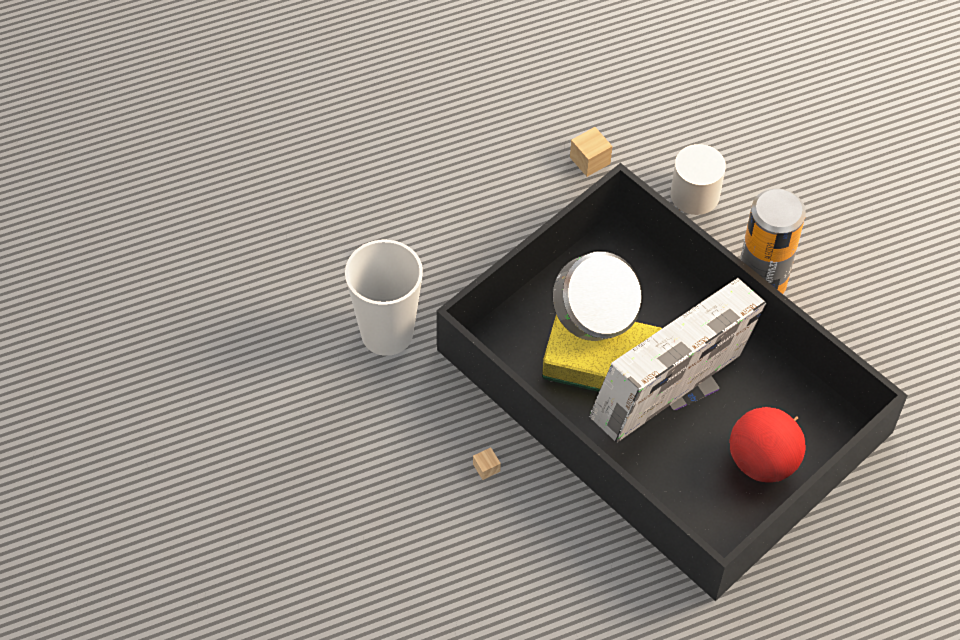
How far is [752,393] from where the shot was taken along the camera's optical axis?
77.19 inches

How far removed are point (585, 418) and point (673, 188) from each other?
0.938 feet

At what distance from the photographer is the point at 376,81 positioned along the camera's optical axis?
7.113 feet

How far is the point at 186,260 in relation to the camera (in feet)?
6.694

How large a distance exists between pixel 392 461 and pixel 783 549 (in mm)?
385

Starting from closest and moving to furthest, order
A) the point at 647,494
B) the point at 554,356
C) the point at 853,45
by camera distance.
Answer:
the point at 647,494 < the point at 554,356 < the point at 853,45

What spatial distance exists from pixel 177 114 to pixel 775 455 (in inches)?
29.84

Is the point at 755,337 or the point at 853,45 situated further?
the point at 853,45

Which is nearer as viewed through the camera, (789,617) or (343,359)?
(789,617)

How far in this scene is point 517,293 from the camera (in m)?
2.020

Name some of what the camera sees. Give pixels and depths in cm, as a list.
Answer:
- cylinder [697,179]: 203.6 cm
- box [676,359]: 184.0 cm

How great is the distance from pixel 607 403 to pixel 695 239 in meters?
0.232

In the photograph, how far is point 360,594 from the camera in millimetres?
1844

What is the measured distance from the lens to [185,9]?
87.38 inches

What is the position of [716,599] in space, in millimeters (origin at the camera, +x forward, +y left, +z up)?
(1842, -221, -262)

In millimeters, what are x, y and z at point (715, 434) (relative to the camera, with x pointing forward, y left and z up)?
(1935, -232, -113)

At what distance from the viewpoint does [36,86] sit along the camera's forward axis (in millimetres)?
2159

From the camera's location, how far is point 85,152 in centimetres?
211.2
